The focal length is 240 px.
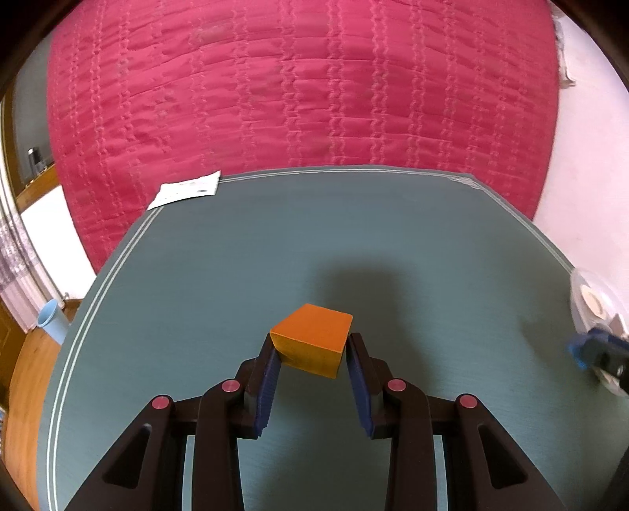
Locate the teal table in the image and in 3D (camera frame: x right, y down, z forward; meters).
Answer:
(236, 256), at (-0.091, -0.024, 0.265)

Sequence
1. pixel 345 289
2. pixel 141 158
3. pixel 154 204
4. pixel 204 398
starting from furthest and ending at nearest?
pixel 141 158 > pixel 154 204 > pixel 345 289 > pixel 204 398

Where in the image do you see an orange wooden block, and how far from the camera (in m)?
(315, 340), 0.096 m

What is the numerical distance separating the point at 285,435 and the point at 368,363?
0.086m

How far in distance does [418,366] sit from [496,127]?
74.3 centimetres

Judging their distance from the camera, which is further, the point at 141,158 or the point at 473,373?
the point at 141,158

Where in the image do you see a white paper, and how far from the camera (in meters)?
[185, 193], 0.406 meters

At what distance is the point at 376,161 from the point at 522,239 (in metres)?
0.375

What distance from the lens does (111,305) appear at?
208 millimetres

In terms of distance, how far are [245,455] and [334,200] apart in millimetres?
345

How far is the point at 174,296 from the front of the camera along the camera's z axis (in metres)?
0.220

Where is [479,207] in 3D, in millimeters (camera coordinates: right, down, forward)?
(310, -131, 372)

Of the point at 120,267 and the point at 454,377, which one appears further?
the point at 120,267

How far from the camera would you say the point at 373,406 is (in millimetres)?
72

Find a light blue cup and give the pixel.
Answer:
[53,320]

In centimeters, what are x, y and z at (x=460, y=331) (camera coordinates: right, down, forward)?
(12.8, 4.9, 18.5)

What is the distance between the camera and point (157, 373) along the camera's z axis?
15.6 cm

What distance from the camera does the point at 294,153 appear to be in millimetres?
495

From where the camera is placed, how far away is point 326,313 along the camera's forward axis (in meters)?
0.127

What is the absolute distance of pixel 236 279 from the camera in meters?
0.238

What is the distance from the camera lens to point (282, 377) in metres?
0.163

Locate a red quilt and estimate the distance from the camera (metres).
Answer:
(295, 87), 0.399 metres
